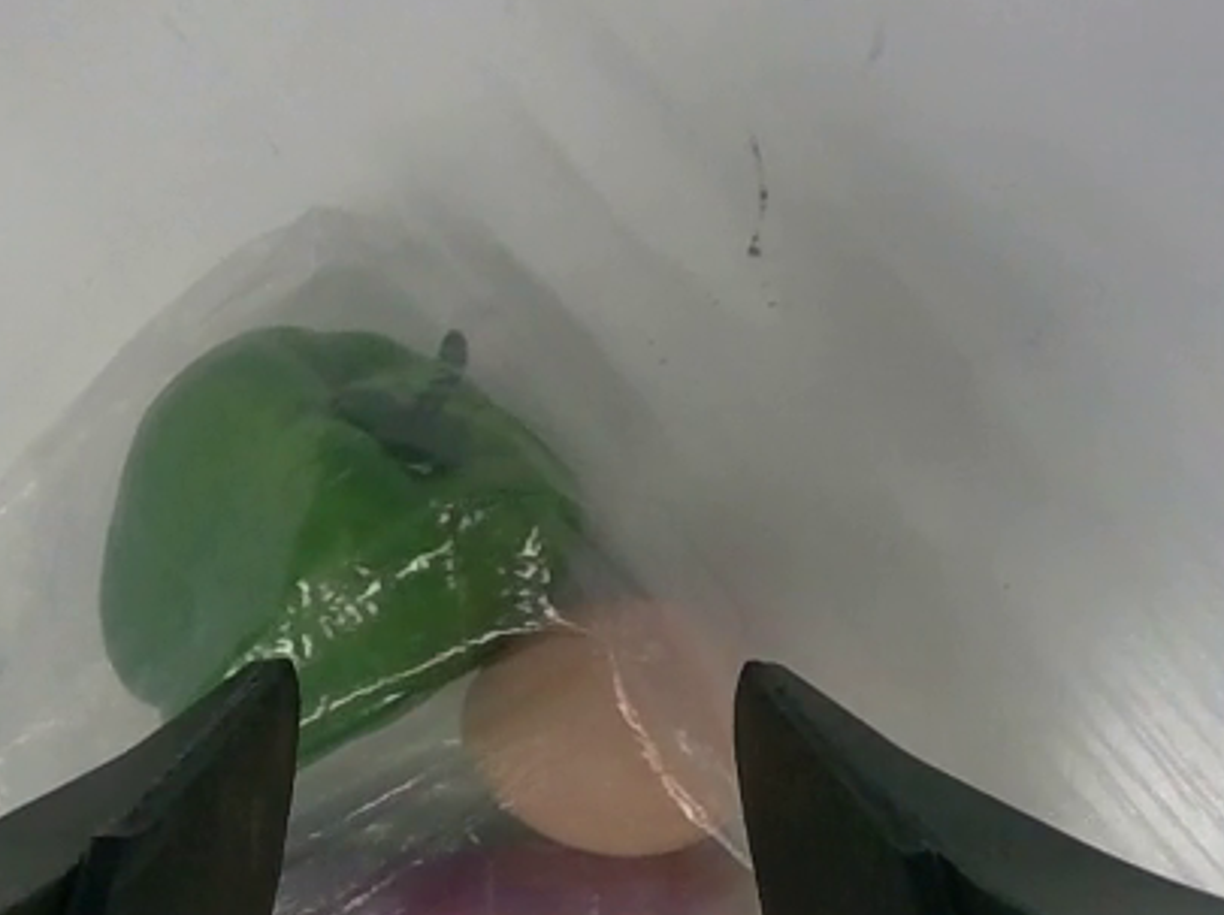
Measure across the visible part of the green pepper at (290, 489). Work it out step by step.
True span ≈ 7.1 cm
Opposite edges: (206, 355), (421, 697)
Apparent span = √((421 − 206)² + (697 − 355)²) = 404 px
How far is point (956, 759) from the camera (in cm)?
22.1
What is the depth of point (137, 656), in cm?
21.7
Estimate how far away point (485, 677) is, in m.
0.211
